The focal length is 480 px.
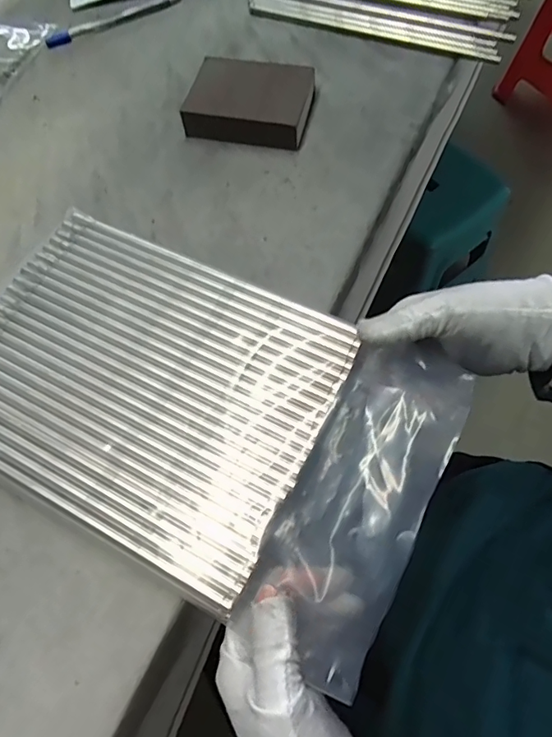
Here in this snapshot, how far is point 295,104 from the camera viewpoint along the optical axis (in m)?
0.381

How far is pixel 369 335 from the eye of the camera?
267 mm

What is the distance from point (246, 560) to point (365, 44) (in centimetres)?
44.5

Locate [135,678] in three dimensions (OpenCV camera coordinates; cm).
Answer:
(-7.1, 15.7, 24.6)

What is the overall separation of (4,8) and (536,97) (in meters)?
1.494

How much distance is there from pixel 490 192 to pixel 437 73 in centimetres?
61.2

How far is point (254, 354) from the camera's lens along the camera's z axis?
0.301 meters

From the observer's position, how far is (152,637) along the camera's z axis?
0.252 meters

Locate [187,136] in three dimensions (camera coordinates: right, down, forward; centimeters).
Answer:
(-7.4, -19.5, 40.5)

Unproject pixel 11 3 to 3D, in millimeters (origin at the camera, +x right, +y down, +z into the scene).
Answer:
(-281, -386, 511)

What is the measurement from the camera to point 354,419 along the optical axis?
11.67 inches

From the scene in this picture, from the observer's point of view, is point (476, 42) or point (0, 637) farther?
point (476, 42)

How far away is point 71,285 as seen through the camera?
336 millimetres

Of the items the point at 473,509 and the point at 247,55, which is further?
the point at 247,55

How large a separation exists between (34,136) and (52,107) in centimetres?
3.7

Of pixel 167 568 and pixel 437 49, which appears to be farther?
pixel 437 49

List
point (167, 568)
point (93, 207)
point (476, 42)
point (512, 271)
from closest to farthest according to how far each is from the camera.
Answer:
point (167, 568) → point (93, 207) → point (476, 42) → point (512, 271)

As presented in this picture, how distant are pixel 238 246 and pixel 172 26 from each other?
0.281 m

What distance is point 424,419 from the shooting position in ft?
0.891

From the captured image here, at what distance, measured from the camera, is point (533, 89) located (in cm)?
143.1

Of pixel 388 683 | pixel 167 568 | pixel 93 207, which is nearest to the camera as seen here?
pixel 167 568

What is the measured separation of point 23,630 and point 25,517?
0.059 metres

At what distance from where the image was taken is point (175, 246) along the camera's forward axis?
1.169 feet
